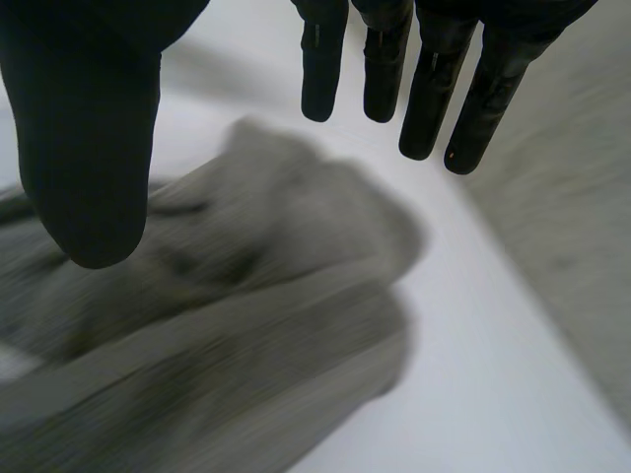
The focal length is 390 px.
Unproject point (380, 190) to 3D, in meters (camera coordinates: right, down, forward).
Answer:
(0.116, -0.073, 0.664)

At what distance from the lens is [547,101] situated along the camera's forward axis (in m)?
0.620

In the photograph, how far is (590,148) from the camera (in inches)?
23.07

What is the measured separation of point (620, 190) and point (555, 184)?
0.084 metres

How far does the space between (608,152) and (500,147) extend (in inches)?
6.07

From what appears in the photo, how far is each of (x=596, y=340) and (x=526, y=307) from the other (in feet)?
0.389

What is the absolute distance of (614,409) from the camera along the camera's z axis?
0.584 m

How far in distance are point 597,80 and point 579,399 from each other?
0.504m

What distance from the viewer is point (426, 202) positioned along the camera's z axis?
2.391 feet

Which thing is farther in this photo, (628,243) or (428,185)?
(428,185)

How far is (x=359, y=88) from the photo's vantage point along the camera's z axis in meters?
0.838

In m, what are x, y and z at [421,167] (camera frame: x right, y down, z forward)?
(0.225, -0.136, 0.798)

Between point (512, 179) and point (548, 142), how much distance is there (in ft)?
0.257

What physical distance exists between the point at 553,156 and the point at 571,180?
0.048m

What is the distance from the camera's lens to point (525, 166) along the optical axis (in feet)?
2.116

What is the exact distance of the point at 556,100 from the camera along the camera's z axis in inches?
24.10

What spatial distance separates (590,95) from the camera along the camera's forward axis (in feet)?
1.912

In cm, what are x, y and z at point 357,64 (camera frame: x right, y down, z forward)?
(10.0, -37.3, 85.5)

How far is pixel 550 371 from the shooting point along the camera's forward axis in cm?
62.4
